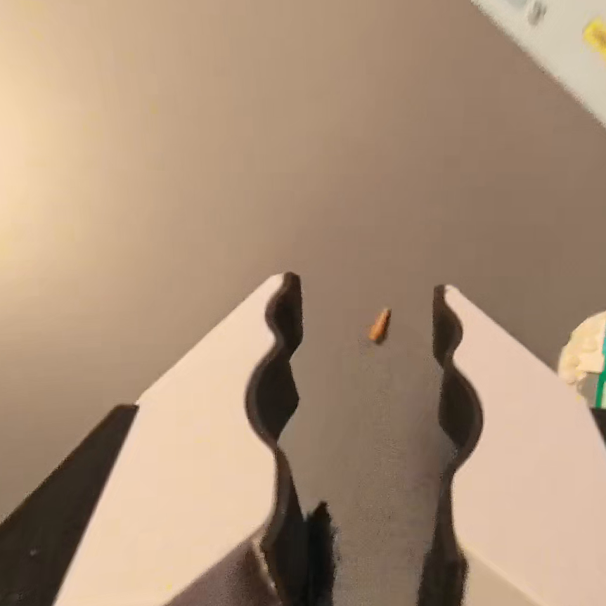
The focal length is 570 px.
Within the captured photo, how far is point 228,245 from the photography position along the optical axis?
229 mm

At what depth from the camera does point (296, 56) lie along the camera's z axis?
24.1 centimetres

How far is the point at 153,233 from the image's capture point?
22.6cm

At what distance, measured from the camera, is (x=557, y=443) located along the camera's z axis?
0.081 m

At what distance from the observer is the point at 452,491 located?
0.246 ft

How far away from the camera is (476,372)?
9.8 cm

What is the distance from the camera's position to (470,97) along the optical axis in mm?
249
